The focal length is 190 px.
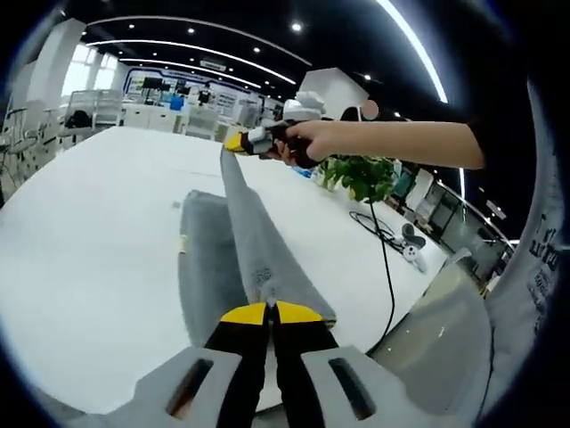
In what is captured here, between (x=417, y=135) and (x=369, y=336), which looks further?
(x=369, y=336)

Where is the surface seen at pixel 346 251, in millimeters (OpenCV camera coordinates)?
(176, 89, 470)

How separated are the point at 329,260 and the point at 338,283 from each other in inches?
2.75

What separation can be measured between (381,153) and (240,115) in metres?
3.657

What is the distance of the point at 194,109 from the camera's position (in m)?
2.265

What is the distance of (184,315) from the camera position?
17.2 cm

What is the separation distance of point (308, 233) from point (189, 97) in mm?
3544

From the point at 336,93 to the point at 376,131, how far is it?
366.6 centimetres

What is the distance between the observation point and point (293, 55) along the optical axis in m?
3.085

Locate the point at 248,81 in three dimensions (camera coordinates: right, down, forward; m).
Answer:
(-1.066, -4.649, 5.233)

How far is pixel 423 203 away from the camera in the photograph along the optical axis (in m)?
4.886

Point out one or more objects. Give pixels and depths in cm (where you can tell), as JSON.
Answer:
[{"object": "white table", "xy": [80, 232]}, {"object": "black cable", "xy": [385, 241]}, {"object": "white controller", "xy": [411, 251], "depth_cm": 59.9}, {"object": "potted plant", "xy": [362, 174], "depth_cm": 78.1}, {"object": "grey towel", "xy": [242, 234]}]

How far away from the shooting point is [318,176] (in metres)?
0.987

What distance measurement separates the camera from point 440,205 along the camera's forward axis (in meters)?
4.427

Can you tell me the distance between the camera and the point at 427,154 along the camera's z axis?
0.624 feet

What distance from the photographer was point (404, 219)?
144.4cm

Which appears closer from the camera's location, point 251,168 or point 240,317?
point 240,317
